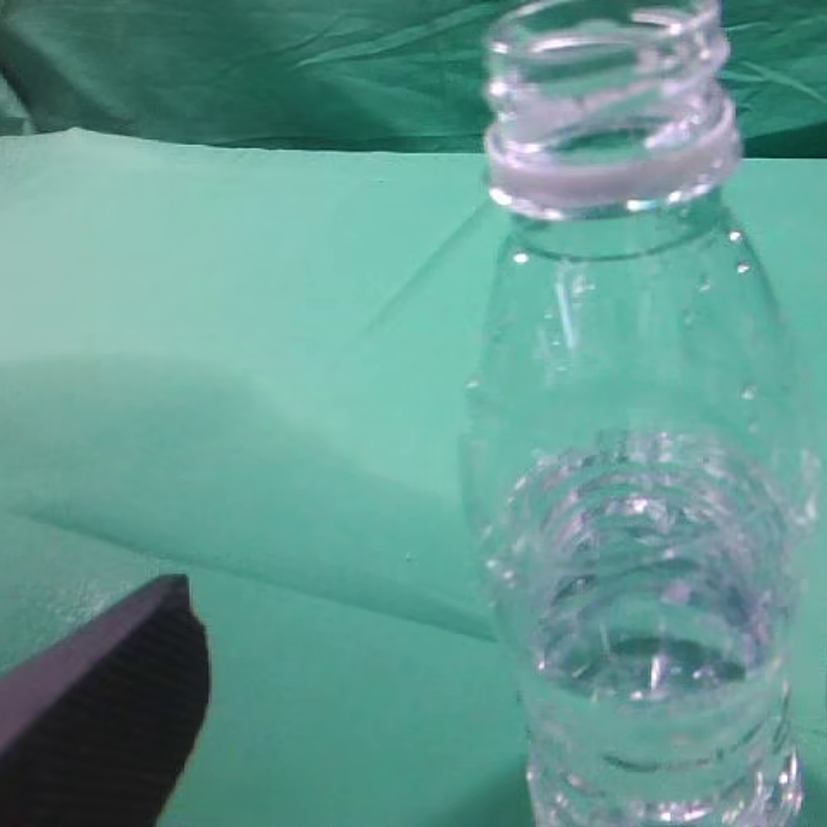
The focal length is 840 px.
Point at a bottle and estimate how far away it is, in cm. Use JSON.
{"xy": [641, 245], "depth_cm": 43.9}
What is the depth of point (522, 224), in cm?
48.4
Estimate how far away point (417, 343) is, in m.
0.398
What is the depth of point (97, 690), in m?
0.090
